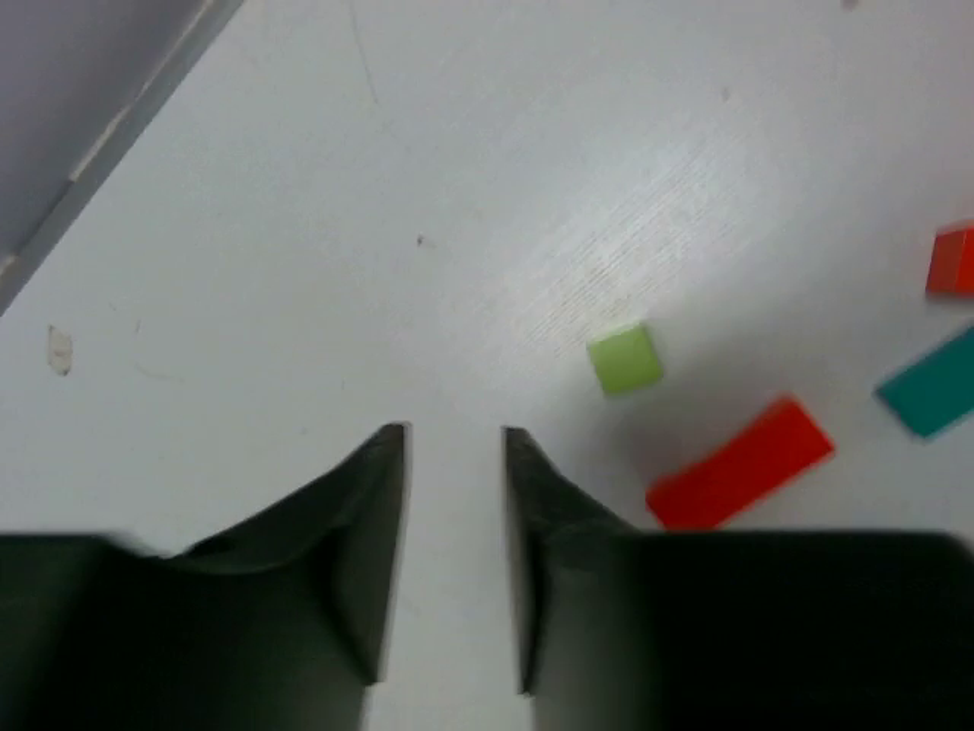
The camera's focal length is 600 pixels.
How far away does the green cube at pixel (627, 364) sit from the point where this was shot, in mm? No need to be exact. It's 256 mm away.
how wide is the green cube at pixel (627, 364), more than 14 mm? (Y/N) Y
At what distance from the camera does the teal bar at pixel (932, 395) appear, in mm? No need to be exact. I'd estimate 234 mm.
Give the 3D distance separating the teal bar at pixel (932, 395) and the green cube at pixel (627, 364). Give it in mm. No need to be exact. 118 mm
